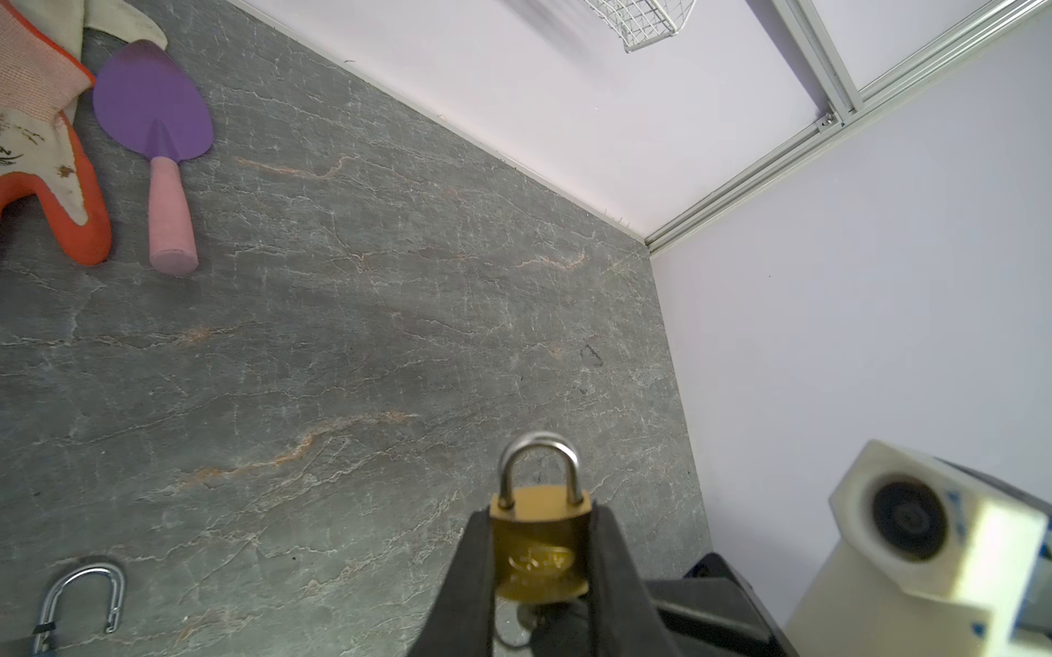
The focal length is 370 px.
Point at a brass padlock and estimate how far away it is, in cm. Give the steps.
Pixel: (538, 516)
Edge pixels: (490, 515), (588, 519)
Size in pixels = sqrt((588 - 490)^2 + (519 - 515)^2) = 98 px
Real size: about 2.3 cm
Distance = focal length * real size / size in pixels = 370 * 2.3 / 98 = 8.7 cm
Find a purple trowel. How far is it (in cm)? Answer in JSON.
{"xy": [151, 110], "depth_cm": 31.5}
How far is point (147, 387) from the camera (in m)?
0.26
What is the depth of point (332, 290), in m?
0.36
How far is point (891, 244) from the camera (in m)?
0.55
